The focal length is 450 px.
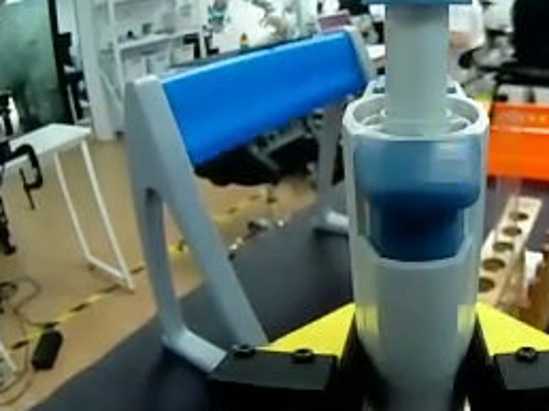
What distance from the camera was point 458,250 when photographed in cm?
8.4

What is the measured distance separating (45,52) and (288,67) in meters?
6.094

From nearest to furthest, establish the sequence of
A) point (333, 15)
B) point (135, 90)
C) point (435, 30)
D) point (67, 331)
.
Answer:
point (435, 30)
point (135, 90)
point (67, 331)
point (333, 15)

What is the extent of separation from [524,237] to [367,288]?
0.342 metres

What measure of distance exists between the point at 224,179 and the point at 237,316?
1.540m

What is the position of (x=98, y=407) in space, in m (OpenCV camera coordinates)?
(-0.185, 0.198, 0.393)

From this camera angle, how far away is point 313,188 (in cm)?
271.0

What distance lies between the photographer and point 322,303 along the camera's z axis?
1.607ft

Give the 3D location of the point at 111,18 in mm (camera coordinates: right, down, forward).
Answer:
(-1748, -1749, 4092)

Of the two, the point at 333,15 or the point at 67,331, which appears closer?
the point at 67,331

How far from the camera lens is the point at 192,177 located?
31.9 centimetres

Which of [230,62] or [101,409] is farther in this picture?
[101,409]

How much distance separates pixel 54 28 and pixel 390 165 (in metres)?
6.273

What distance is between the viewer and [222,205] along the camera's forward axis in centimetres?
276.0

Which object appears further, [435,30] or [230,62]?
[230,62]

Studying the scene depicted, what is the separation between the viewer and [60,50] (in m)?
5.257

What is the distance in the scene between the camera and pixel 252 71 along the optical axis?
374 mm

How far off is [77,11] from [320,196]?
16.106 ft

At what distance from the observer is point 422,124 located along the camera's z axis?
79 mm

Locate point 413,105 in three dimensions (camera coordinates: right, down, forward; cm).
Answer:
(2.5, -1.8, 7.9)

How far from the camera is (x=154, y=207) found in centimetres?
36.3

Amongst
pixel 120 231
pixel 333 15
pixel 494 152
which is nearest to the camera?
pixel 494 152

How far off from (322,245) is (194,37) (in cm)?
499.9
